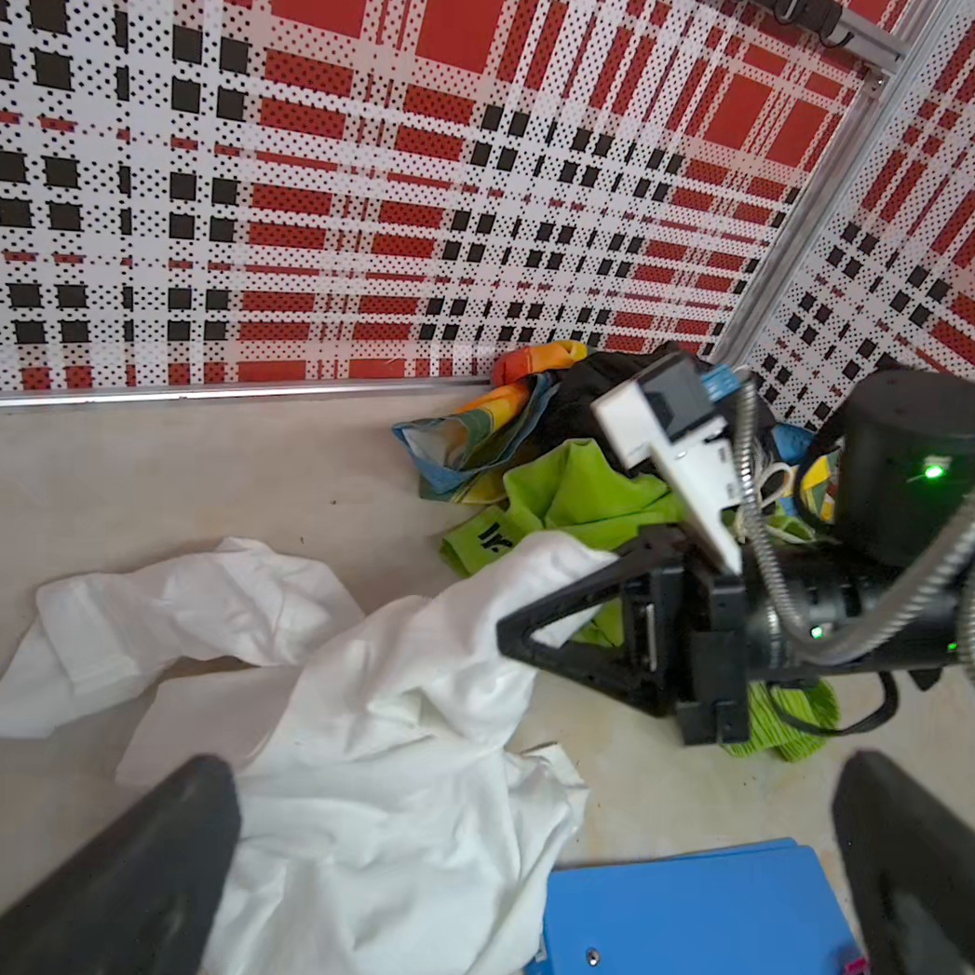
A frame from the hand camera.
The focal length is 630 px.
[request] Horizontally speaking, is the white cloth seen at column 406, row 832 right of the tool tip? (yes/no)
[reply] no
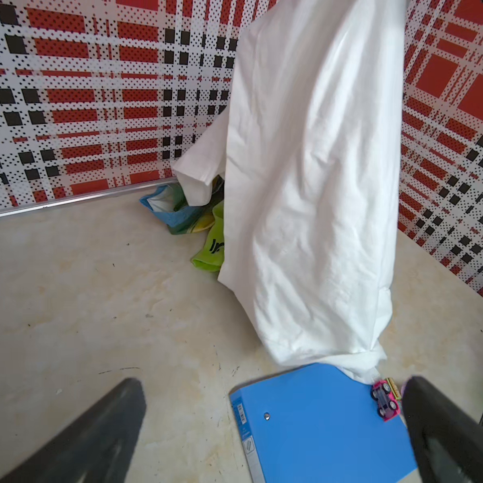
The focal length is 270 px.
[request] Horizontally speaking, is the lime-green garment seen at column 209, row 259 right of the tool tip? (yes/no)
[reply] no
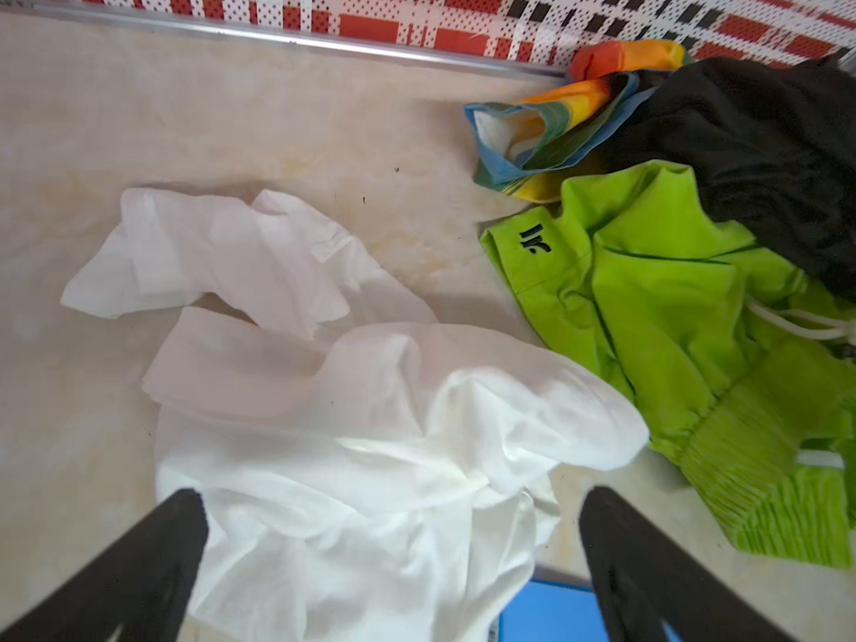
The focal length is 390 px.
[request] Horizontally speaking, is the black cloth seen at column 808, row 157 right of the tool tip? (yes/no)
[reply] yes
